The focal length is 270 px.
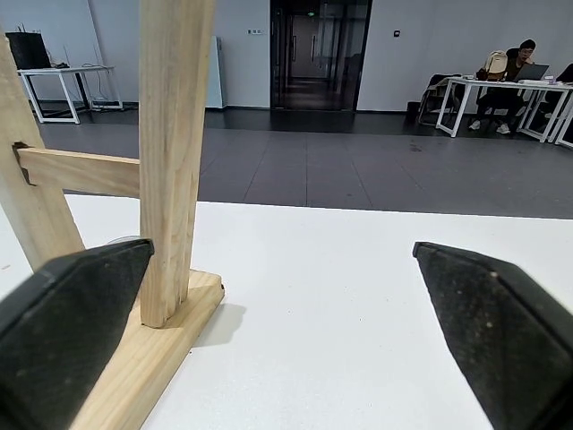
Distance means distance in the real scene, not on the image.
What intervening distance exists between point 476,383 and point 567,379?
0.083 ft

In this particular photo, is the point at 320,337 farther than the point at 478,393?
Yes

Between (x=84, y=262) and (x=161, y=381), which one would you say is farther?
(x=161, y=381)

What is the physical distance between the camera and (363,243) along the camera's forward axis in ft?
1.129

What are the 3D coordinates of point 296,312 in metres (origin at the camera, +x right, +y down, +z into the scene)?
(0.011, 0.075, 0.251)

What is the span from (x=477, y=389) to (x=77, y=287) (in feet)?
0.318

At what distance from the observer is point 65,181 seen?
18.7 cm

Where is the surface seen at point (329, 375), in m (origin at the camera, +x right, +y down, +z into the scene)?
(0.033, 0.107, 0.202)

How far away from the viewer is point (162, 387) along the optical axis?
0.189 metres

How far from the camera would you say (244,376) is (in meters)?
0.201

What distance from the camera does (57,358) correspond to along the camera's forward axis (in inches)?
2.16

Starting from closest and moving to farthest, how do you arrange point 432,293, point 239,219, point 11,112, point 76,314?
point 76,314
point 432,293
point 11,112
point 239,219

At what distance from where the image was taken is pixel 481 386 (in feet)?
0.210

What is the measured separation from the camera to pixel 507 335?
57 mm

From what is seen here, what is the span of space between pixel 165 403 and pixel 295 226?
0.806 feet

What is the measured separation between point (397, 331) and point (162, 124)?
0.234 m

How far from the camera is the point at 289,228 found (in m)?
0.370

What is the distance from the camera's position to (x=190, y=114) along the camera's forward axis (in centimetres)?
15.2

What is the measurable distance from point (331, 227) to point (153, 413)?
10.85 inches

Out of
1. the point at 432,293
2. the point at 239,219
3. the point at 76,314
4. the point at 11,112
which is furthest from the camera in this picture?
the point at 239,219

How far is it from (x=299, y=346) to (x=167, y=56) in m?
0.210

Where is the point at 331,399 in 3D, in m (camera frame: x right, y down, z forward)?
(0.032, 0.116, 0.188)

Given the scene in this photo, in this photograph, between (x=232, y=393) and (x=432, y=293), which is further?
(x=232, y=393)
